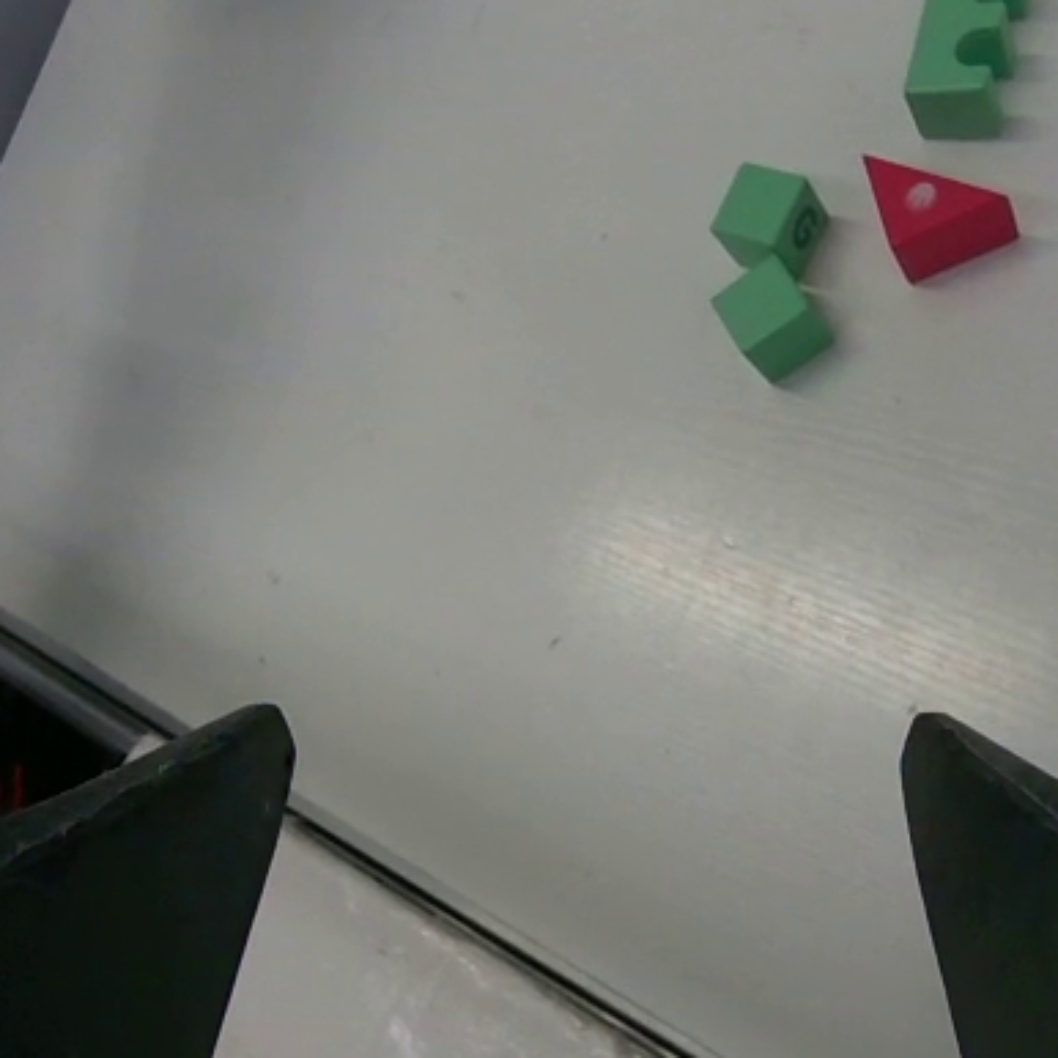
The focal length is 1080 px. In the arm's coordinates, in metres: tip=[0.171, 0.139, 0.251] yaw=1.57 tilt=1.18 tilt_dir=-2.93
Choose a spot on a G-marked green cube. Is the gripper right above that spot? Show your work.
G-marked green cube: at (777, 327)
Going straight down, the gripper lands at: (956, 817)
Error right in the picture: about -0.044 m
Error up in the picture: about 0.173 m
Picture right, in the arm's axes = (cos(yaw), sin(yaw)) = (cos(1.57), sin(1.57)) = (0.001, 1.000)
Picture up, in the arm's axes = (-sin(yaw), cos(yaw)) = (-1.000, 0.001)
Move = error right * picture right + error up * picture up = -0.044 * (0.001, 1.000) + 0.173 * (-1.000, 0.001) = (-0.173, -0.044) m
New position = tip + move = (0.171, 0.139) + (-0.173, -0.044) = (-0.002, 0.095) m
Length of the move = sqrt((-0.173)^2 + (-0.044)^2) = 0.179 m
Lined up (within 0.02 m)? 0.179 >= 0.02, so no
